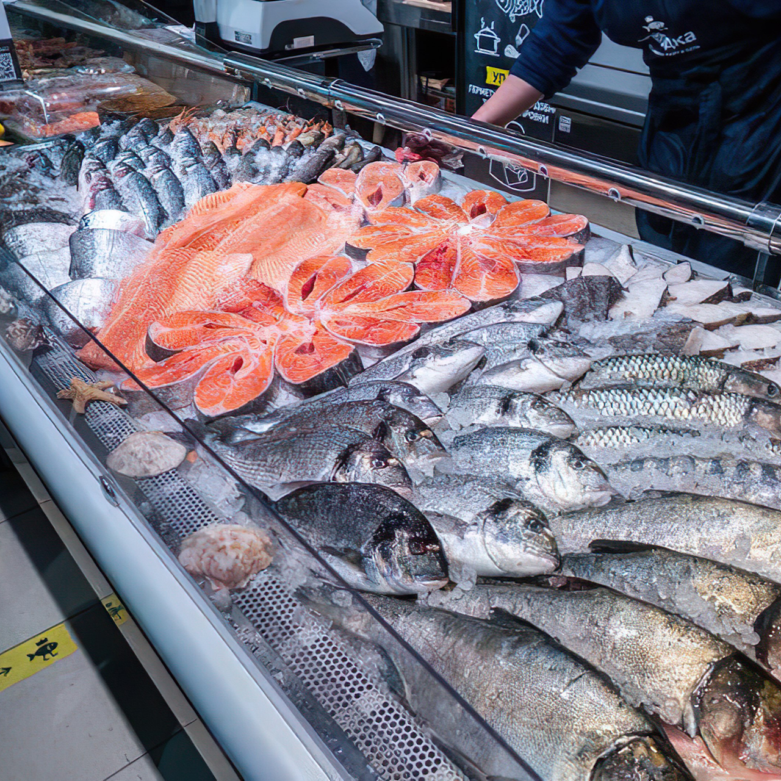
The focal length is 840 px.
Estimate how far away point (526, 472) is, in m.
1.202
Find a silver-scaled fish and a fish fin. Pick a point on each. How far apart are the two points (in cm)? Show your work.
Silver-scaled fish: at (750, 549), depth ≈ 106.3 cm
Fish fin: at (620, 546), depth ≈ 107.3 cm
Gap across the image ≈ 16.2 cm
Depth gap = 107.3 - 106.3 = 1.0 cm
Straight-line distance = sqrt(gap across the image^2 + depth gap^2) = sqrt(16.2^2 + 1.0^2) = 16.2 cm
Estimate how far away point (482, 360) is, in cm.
148.9
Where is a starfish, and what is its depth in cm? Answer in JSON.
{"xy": [88, 393], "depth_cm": 125.9}
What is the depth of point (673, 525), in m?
1.103
